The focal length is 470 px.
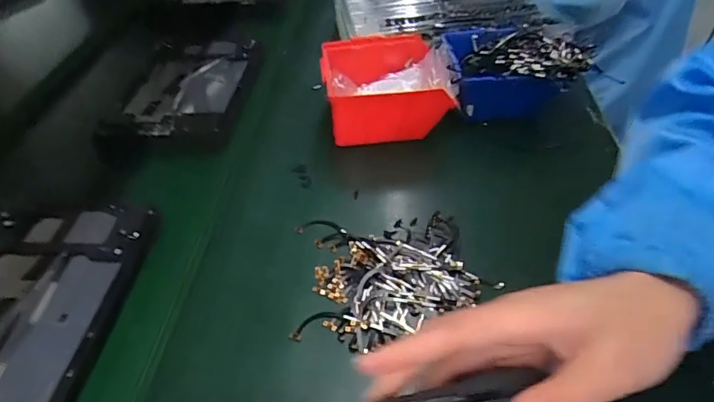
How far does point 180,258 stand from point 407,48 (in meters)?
0.351

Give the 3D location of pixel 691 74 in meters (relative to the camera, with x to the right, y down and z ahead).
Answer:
(0.223, -0.084, 0.330)

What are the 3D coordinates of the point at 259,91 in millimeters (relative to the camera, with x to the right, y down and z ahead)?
(-118, -132, 567)

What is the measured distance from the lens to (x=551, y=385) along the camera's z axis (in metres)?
0.206

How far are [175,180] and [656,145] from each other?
0.447 metres

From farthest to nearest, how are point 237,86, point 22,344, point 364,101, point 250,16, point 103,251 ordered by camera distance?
point 250,16 → point 237,86 → point 364,101 → point 103,251 → point 22,344

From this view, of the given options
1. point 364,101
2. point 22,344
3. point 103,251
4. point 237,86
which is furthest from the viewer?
point 237,86

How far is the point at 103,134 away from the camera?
0.519m

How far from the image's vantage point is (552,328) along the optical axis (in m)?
0.207

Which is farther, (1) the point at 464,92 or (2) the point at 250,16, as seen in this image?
(2) the point at 250,16

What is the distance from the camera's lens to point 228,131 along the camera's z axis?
1.719 ft

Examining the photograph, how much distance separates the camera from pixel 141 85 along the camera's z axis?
61.5 cm

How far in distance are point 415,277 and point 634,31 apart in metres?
0.674

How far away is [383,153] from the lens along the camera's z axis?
20.55 inches

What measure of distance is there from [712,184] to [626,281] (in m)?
0.101

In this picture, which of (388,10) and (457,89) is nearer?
(457,89)

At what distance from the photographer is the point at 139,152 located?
514 mm

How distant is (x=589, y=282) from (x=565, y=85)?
324 mm

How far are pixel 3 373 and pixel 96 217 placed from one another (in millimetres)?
152

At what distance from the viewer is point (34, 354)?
32.9 centimetres

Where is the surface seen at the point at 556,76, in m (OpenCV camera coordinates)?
(0.195, -0.123, 0.480)

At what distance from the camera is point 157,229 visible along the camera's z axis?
0.410 m

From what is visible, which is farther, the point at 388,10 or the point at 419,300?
the point at 388,10
